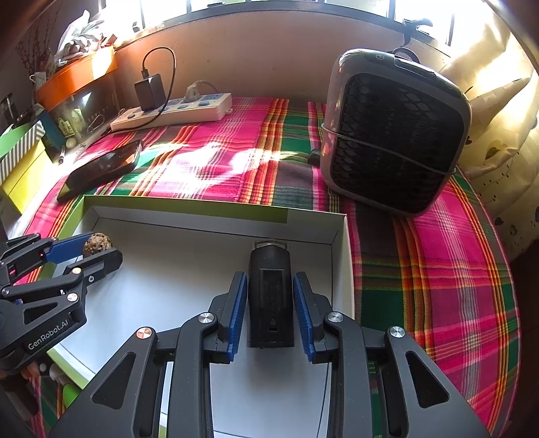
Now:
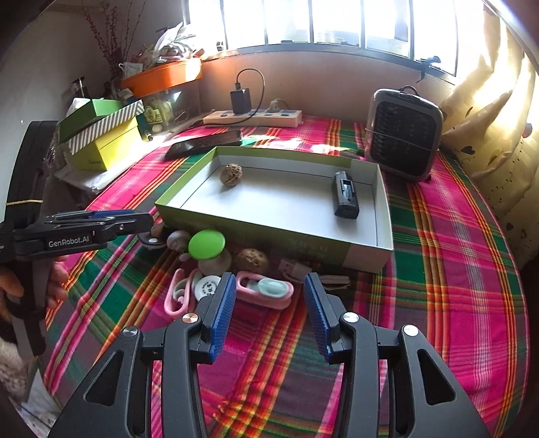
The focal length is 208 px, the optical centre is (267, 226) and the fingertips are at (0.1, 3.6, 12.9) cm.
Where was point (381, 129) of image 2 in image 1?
[353, 130]
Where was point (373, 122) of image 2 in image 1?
[338, 115]
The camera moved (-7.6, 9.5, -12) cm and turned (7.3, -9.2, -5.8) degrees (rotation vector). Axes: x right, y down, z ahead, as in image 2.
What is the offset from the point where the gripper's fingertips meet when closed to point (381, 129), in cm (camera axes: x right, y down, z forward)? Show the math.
In image 1: (353, 130)
Lens distortion: too large to triangulate
Estimated depth ≈ 24.4 cm
Right of the camera ≈ 16.3 cm
Down from the camera ≈ -13.9 cm
Offset = (right, down, depth) - fingertips = (16.3, -13.9, 24.4) - (0.1, 3.6, 12.9) = (16.2, -17.5, 11.5) cm
If I closed now, would that point be between the fingertips? no
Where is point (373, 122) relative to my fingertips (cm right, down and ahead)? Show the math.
In image 1: (338, 115)
Lens distortion: too large to triangulate
Estimated depth ≈ 24.7 cm
Right of the camera ≈ 15.4 cm
Down from the camera ≈ -15.1 cm
Offset = (right, down, depth) - fingertips = (15.4, -15.1, 24.7) - (0.1, 3.6, 12.9) = (15.3, -18.7, 11.8) cm
If I closed now, would that point be between the fingertips? no
